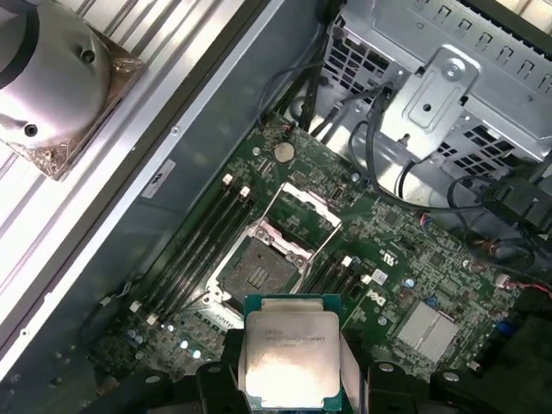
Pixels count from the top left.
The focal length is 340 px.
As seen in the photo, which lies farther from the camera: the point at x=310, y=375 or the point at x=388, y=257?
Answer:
point at x=388, y=257
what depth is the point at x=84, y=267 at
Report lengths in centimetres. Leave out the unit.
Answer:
19.0
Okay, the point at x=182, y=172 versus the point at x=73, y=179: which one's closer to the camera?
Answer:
point at x=182, y=172
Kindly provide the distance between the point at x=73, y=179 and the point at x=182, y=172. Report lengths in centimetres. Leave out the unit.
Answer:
18.5
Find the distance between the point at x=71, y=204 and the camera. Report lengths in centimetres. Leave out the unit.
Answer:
36.7
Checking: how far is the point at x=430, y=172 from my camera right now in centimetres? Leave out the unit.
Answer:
35.0
